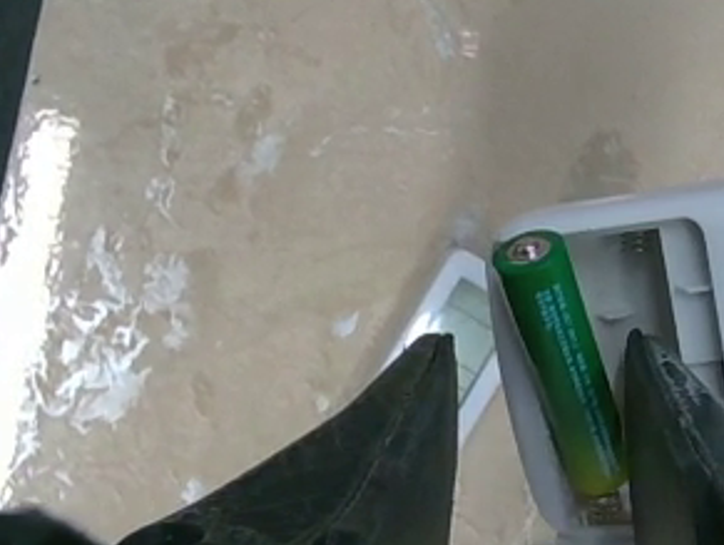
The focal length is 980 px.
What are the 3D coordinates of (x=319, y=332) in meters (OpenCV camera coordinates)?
(-0.012, 0.019, 0.323)

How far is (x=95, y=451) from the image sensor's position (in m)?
0.319

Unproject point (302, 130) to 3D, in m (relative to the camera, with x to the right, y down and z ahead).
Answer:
(-0.018, -0.045, 0.319)

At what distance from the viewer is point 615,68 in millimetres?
327

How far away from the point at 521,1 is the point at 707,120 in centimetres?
7.8

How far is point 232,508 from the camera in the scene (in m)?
0.085

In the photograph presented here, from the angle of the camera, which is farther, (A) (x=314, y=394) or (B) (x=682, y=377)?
(A) (x=314, y=394)

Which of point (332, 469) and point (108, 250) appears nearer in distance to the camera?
point (332, 469)

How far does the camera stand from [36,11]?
12.27 inches

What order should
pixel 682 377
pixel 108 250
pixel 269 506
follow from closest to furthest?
1. pixel 269 506
2. pixel 682 377
3. pixel 108 250

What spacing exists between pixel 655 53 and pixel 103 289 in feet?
0.644

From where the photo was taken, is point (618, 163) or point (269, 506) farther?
point (618, 163)

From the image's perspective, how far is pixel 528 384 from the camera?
142 millimetres

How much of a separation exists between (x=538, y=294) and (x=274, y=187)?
197 mm

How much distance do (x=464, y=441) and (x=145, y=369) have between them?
10.0 centimetres

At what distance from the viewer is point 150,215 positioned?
1.040 feet

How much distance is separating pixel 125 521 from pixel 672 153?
214mm

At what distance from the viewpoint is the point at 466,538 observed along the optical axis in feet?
1.084

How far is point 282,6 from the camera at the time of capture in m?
0.317

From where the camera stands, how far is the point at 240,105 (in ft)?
1.041

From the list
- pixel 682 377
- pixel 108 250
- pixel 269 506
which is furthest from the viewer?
pixel 108 250

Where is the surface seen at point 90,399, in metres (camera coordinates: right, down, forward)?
(-0.080, 0.038, 0.318)

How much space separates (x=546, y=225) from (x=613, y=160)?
204mm
